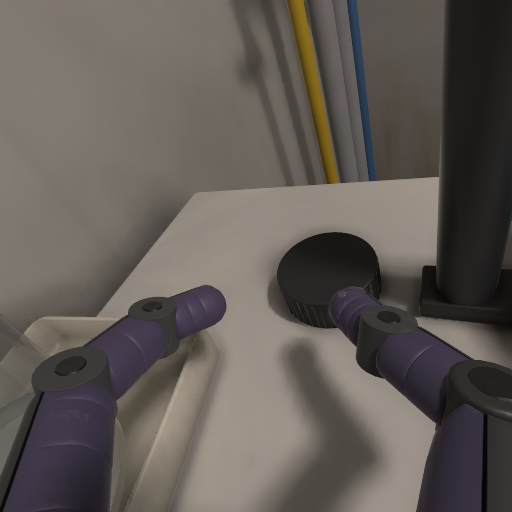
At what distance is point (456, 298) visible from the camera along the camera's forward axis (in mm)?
159

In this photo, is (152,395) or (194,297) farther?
(152,395)

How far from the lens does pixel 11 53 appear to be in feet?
0.78

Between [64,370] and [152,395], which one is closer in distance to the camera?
[64,370]

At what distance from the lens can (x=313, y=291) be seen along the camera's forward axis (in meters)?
0.18

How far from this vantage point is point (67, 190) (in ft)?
0.91

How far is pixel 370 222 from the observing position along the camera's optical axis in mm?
241

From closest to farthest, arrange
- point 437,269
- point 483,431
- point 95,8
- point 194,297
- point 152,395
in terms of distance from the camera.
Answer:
point 483,431 → point 194,297 → point 437,269 → point 152,395 → point 95,8

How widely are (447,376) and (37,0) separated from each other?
34.6cm

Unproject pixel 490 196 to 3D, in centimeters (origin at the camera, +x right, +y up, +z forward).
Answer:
(8.2, 2.1, 11.9)

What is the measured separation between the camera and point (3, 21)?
0.23 m

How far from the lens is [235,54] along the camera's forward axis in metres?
0.48

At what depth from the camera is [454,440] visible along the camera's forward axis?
6.6 centimetres

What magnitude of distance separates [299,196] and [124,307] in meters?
0.17

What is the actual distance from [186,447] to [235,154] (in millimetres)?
411

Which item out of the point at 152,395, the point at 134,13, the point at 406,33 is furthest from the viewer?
the point at 406,33

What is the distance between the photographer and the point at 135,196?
0.34 meters

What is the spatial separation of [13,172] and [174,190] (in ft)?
0.54

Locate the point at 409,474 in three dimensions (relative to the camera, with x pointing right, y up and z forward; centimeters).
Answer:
(6.0, -8.5, 13.1)

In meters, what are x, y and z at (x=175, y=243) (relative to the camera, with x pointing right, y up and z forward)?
(-0.073, 0.011, 0.304)

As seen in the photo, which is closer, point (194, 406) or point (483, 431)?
point (483, 431)

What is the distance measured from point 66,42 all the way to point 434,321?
0.33 m

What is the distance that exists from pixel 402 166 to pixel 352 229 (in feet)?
3.18
